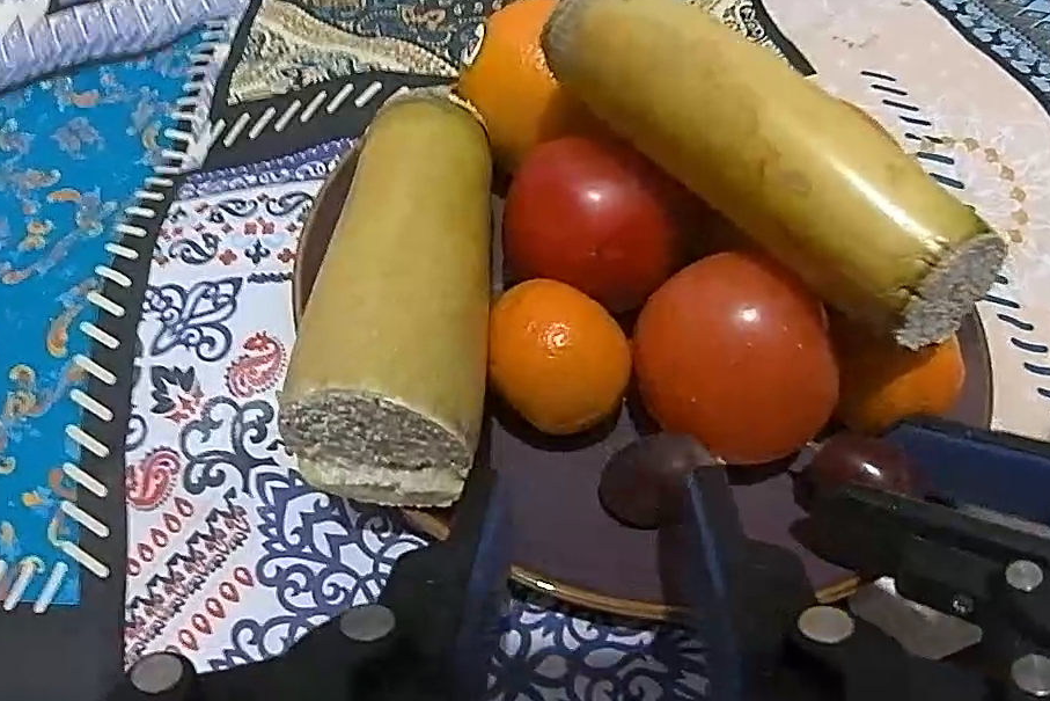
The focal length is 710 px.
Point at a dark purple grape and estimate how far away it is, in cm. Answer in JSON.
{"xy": [640, 483], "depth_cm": 14.4}
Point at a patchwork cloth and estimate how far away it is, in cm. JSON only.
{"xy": [35, 337], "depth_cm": 15.5}
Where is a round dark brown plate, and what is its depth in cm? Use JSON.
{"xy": [575, 552], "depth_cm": 13.7}
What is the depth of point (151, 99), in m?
0.243
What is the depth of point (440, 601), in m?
0.085
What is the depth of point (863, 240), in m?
0.126
